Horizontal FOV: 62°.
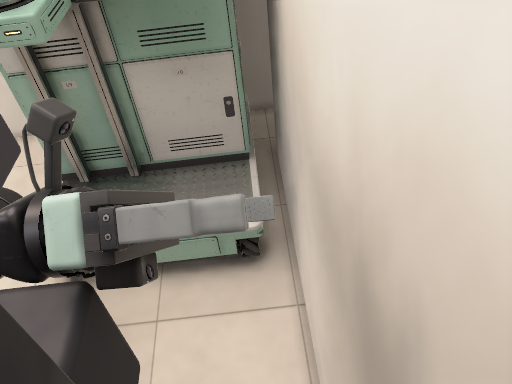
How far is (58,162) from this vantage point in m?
0.31

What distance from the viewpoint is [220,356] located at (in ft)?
3.17

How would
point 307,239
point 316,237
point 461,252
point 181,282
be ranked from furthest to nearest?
1. point 181,282
2. point 307,239
3. point 316,237
4. point 461,252

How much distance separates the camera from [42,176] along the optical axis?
1.50 metres

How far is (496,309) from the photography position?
0.16 meters

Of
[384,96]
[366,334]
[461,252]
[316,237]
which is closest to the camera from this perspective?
[461,252]

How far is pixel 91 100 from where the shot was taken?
3.404 feet

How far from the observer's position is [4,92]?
61.56 inches

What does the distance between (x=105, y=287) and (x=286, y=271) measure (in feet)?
2.79

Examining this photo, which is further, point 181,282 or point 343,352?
point 181,282

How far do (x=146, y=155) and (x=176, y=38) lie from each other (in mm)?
349

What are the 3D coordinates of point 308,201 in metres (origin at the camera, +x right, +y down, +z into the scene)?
(0.091, 0.017, 0.734)

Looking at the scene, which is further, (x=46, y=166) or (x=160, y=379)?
(x=160, y=379)

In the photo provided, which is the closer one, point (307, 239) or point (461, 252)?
point (461, 252)

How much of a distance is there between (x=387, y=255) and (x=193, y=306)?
2.761 ft

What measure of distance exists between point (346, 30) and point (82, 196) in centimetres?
23.9

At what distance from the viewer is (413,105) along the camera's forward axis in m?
0.22

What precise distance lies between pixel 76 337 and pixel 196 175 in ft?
3.04

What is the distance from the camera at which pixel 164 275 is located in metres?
1.14

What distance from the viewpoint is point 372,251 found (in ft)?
1.12

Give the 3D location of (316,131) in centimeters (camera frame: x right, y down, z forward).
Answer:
(8.0, -8.0, 55.7)

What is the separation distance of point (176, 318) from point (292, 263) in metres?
0.33

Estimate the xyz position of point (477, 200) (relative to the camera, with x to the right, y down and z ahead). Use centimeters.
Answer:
(8.8, 0.3, 16.9)
